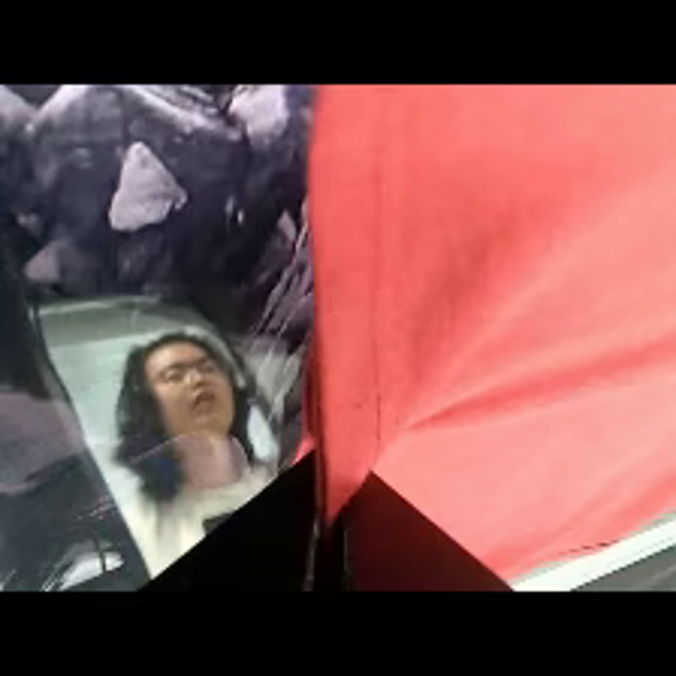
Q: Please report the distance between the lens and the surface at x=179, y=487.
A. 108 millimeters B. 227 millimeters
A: B
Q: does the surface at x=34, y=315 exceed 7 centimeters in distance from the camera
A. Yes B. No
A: A
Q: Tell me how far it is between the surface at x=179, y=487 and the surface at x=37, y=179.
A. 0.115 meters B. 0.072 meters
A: A
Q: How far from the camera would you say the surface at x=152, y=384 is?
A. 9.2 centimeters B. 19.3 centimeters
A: B
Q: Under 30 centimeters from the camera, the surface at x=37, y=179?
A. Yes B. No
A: A
